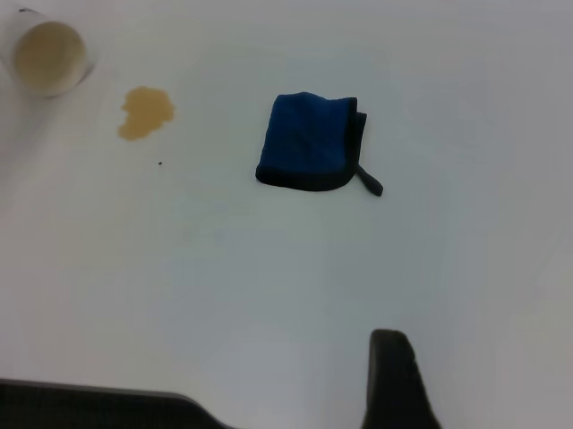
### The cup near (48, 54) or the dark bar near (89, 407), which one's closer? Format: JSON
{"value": "dark bar"}

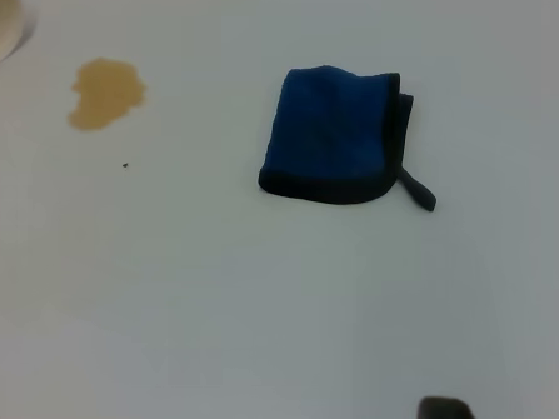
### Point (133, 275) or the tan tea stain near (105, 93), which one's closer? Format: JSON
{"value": "point (133, 275)"}

